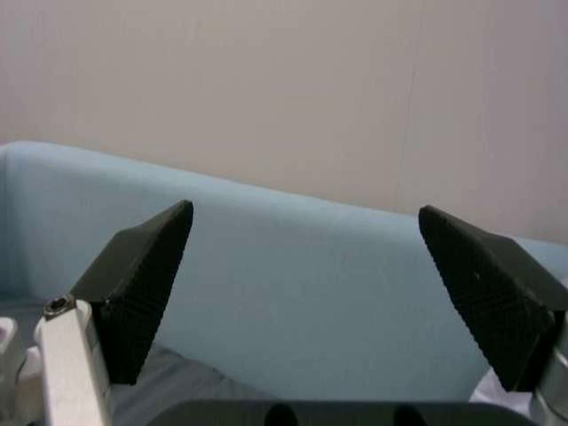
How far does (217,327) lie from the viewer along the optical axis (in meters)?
0.775

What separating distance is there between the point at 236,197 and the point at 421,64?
0.514 metres

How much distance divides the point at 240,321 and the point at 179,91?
52.8 centimetres

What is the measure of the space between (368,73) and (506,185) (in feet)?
1.279

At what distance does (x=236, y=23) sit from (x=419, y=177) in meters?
0.572

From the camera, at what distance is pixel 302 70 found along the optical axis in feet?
2.494

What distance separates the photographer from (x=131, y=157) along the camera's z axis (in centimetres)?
92.5

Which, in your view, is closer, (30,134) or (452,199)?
(452,199)

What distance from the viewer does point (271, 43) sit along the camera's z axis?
76.7 cm

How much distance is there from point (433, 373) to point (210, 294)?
0.556 metres

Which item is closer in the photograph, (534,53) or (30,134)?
(534,53)

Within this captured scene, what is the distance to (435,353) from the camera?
0.640 meters

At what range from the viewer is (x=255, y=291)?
28.93 inches

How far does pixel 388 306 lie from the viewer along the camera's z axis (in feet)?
2.144

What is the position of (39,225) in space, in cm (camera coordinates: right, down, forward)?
(-74.9, 2.7, 88.9)

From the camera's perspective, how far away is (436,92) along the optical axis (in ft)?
2.290

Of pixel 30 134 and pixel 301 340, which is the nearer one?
pixel 301 340

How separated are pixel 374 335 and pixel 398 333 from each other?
53mm

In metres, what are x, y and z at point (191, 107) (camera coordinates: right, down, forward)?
(-0.265, -0.236, 0.850)

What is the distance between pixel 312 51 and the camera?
0.746 metres

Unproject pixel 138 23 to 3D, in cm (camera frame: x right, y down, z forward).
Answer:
(-42.1, -42.4, 85.0)
